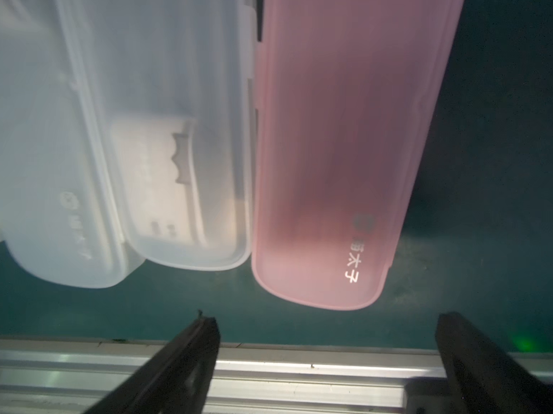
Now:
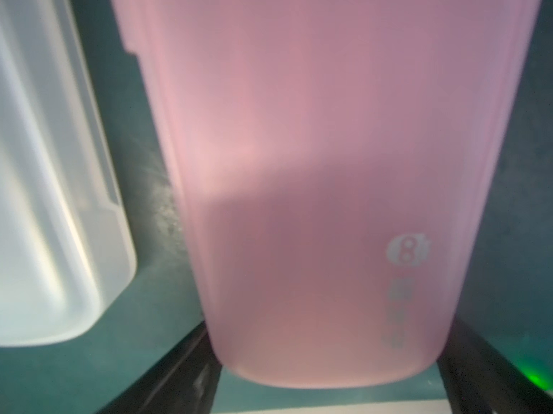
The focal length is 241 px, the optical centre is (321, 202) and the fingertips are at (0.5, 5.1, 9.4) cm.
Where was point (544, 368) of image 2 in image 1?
[534, 337]
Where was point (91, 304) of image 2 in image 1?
[247, 248]
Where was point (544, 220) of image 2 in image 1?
[508, 218]
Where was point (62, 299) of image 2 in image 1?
[235, 244]
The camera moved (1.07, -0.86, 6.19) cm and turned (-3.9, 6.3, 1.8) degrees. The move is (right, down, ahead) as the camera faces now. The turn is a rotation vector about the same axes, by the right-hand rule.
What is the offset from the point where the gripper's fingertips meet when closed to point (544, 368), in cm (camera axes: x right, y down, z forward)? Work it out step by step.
Match in image 1: (534, 337)
Lens distortion: small
Corrected for the turn = (534, 337) rotated by (3.9, -6.3, -1.8) degrees = (488, 301)
Parallax in y = 301 - 368 = -67 px
Pixels from centre = 301 - 202 = 99 px
Depth = (focal length × move down - pixels from centre × move ahead) / parallax = (241 × (-0.86) - 99 × 6.19) / (-67) = (-207.26 - 612.81) / (-67) = -820.07 / (-67) = 12.2 cm
Right of the camera ≈ 11.3 cm
Down from the camera ≈ 7.9 cm
From the fingertips = (right, down, depth) - fingertips = (11.3, 7.9, 12.2) - (0.5, 5.1, 9.4) = (10.8, 2.8, 2.8) cm
Between the fingers? no
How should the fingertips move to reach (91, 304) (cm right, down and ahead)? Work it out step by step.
Match in image 1: (247, 248)
Lens distortion: small
Corrected for the turn = (247, 248) rotated by (3.9, -6.3, -1.8) degrees = (219, 235)
Parallax in x = 219 - 91 = 128 px
Pixels from centre = 219 - 321 = -102 px
Depth = (focal length × move right - pixels from centre × move ahead) / parallax = (241 × 1.07 - (-102) × 6.19) / 128 = (257.87 - (-631.38)) / 128 = 889.25 / 128 = 6.9 cm
Right of the camera ≈ -6.7 cm
Down from the camera ≈ 2.8 cm
From the fingertips = (right, down, depth) - fingertips = (-6.7, 2.8, 6.9) - (0.5, 5.1, 9.4) = (-7.2, -2.3, -2.5) cm
Between the fingers? no
